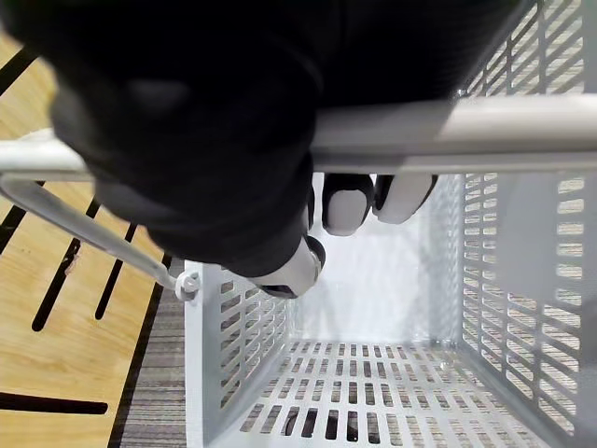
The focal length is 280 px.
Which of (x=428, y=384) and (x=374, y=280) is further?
(x=374, y=280)

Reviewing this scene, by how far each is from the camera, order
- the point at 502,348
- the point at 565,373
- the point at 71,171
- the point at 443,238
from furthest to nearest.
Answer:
the point at 443,238, the point at 502,348, the point at 565,373, the point at 71,171

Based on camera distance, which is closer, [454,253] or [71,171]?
[71,171]

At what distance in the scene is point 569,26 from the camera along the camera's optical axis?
0.163m

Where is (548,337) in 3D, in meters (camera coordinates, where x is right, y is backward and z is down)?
(0.174, -0.189, 0.069)

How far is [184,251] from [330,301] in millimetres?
306

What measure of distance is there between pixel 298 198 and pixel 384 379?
25.6 centimetres

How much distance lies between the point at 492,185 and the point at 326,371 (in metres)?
0.234

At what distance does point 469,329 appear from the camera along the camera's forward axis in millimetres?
294

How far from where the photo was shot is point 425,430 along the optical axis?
191 millimetres

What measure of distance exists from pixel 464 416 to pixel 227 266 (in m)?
0.233

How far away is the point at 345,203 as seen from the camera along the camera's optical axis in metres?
0.095

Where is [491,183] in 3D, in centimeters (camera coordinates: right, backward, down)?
(18.4, -25.9, -4.8)

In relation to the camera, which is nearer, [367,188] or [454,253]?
[367,188]

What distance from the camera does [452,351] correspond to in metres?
0.307

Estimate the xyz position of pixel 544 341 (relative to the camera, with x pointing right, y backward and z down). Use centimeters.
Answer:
(17.5, -19.2, 7.3)

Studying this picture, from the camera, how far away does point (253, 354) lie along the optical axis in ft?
0.805

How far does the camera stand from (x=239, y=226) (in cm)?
6.0

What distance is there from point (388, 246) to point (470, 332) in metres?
0.121

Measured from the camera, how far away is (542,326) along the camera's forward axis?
19.5 cm

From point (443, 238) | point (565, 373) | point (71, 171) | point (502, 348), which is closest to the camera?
point (71, 171)

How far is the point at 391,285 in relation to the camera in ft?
1.127

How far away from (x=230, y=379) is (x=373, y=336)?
0.200m
